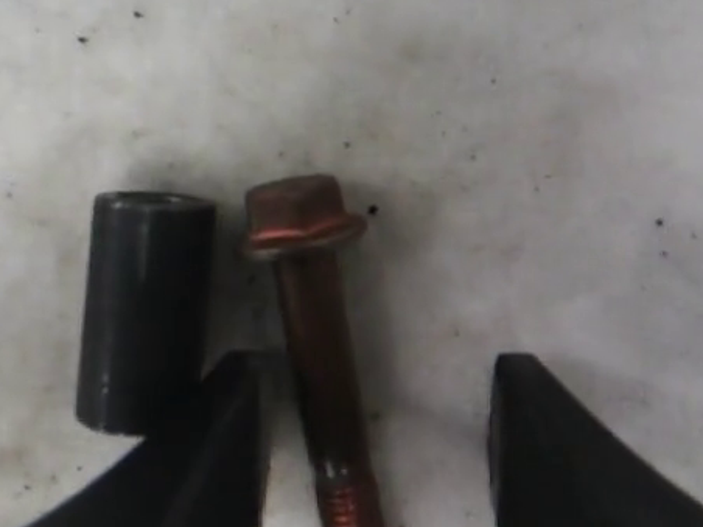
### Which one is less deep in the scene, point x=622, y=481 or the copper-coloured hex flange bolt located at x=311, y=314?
point x=622, y=481

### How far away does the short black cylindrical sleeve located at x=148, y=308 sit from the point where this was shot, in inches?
4.4

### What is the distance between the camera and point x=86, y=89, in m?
0.119

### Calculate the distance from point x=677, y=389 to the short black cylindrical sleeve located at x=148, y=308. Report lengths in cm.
8.3

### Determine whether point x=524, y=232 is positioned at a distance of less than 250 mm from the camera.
Yes.

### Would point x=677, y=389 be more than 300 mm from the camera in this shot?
No.

